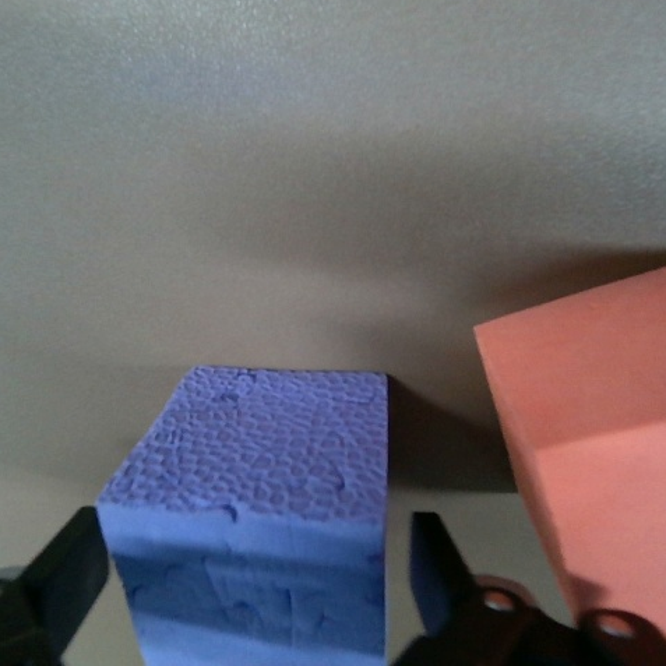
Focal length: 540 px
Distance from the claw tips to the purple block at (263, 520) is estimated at 63 millimetres.
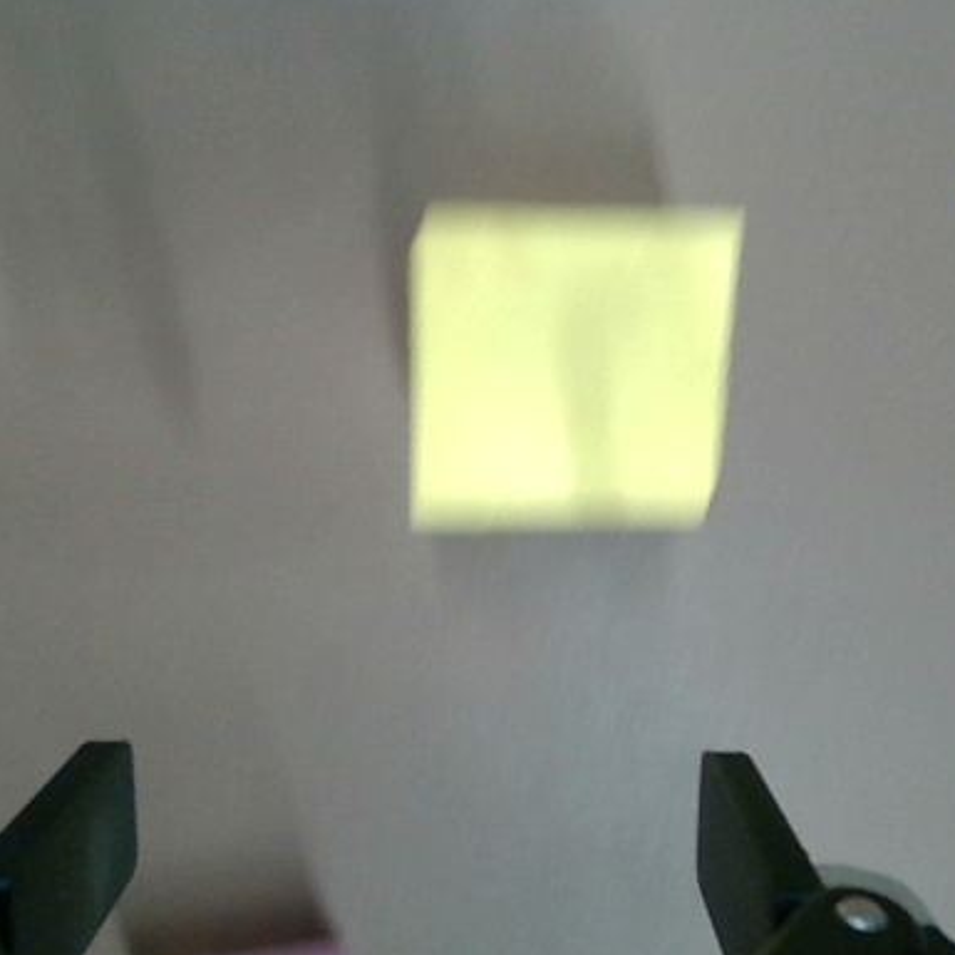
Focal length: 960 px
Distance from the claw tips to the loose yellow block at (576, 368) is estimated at 86 millimetres.
